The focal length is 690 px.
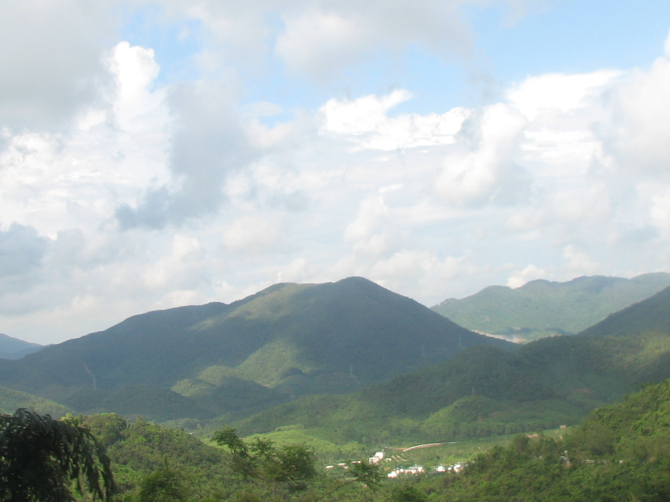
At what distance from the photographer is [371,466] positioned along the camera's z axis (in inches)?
796

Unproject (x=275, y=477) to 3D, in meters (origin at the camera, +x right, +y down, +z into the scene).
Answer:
(-1.49, 5.61, 17.55)

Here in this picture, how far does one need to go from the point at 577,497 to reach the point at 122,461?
32185 mm

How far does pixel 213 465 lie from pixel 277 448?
4157 cm

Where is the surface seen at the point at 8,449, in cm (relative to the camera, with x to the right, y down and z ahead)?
(-362, 218, 772)

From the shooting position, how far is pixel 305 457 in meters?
18.8

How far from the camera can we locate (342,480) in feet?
126

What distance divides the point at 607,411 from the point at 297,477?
62017mm

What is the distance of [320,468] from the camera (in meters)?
56.3

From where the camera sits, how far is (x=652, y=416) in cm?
6154

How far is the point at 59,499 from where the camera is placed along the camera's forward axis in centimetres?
785

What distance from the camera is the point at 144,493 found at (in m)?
15.6

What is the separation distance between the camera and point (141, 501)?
1546 cm

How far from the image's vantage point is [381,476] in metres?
21.2

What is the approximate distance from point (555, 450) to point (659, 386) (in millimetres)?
13231

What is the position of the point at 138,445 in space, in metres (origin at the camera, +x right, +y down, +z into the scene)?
(-16.66, 16.28, 59.03)
